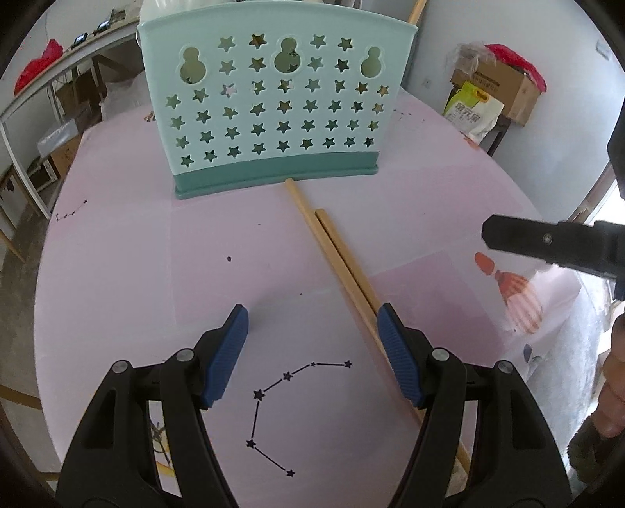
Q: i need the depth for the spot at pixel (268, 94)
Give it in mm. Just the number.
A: 130
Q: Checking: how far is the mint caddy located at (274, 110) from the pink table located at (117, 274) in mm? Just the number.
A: 157
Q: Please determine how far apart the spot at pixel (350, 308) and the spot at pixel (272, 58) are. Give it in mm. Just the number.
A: 157
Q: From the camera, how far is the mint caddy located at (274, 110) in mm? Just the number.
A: 141
